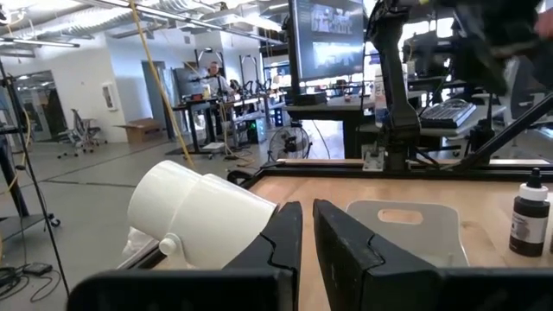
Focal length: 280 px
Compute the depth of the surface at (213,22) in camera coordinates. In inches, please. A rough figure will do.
207

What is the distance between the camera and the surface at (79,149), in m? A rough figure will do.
6.01

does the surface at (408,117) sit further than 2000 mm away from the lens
No

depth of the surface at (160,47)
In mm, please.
5457

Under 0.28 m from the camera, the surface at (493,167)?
No

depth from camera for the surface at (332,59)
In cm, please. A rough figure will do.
149

